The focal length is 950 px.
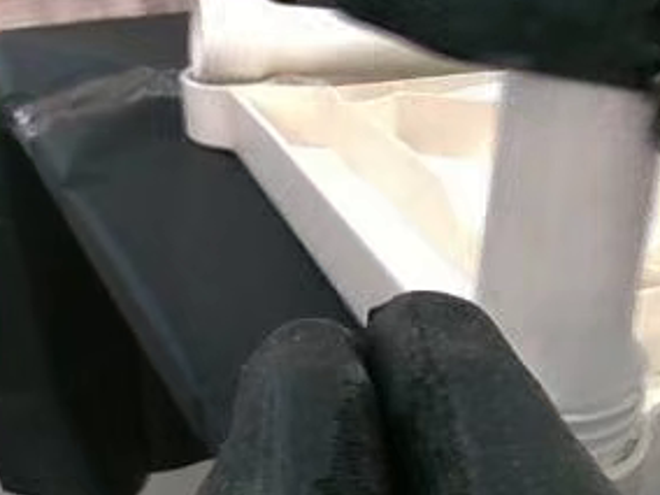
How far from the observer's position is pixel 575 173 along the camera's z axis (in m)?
0.197

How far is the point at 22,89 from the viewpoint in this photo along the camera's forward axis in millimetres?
614

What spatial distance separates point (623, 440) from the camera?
229 millimetres

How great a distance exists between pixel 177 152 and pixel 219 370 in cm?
21.6

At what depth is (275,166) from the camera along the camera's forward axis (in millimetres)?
440

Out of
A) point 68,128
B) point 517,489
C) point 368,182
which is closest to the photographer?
point 517,489

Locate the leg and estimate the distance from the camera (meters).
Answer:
(582, 184), 0.197 meters

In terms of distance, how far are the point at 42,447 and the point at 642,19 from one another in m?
0.843

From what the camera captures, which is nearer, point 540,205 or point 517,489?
point 517,489

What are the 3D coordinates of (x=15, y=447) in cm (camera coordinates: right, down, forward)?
(-30.6, 19.4, 91.8)

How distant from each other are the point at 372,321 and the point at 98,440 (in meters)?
0.879

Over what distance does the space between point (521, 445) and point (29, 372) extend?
0.849m

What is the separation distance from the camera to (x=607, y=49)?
0.178 m

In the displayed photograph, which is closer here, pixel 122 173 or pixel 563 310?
pixel 563 310

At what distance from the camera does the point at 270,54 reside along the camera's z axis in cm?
50.0

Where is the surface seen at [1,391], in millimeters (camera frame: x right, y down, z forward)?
(-305, 133, 876)

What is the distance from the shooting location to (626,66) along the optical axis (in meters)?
0.179

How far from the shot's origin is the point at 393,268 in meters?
0.326
